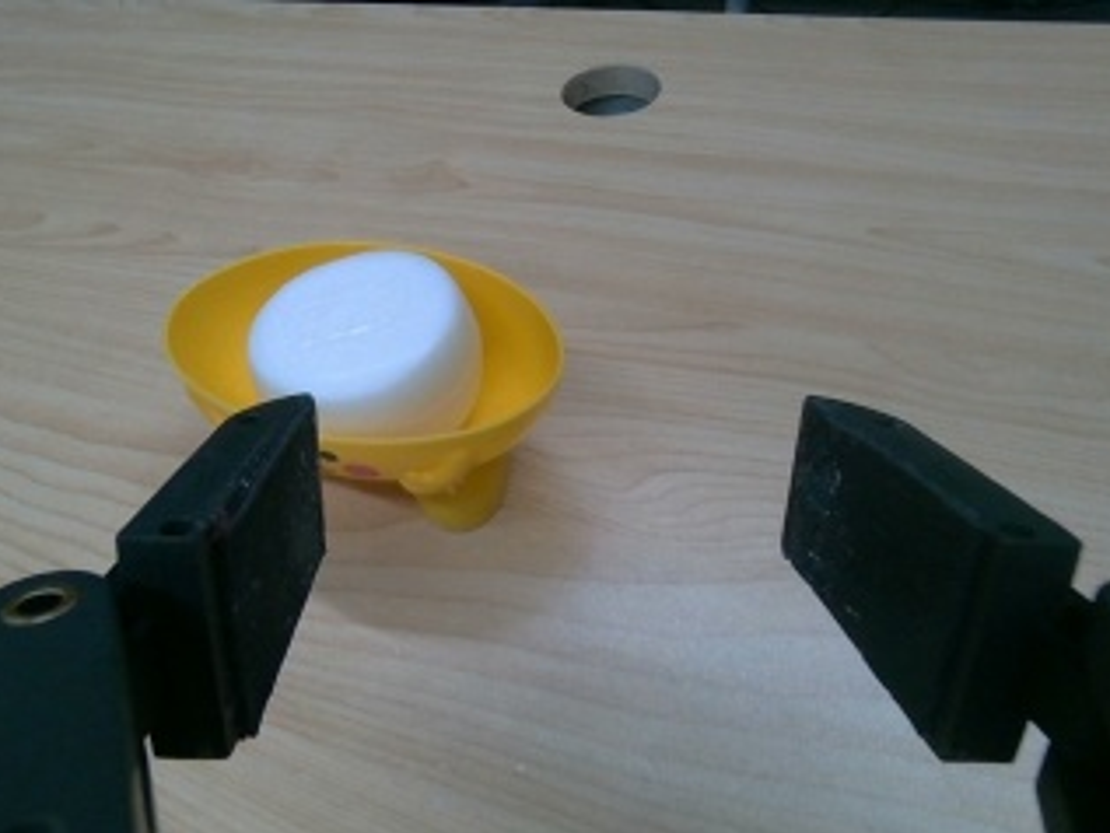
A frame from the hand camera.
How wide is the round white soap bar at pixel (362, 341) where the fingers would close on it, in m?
0.064
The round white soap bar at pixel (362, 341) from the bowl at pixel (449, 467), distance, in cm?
4.2
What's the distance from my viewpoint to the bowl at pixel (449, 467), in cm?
20.2
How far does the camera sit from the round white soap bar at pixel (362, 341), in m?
0.207
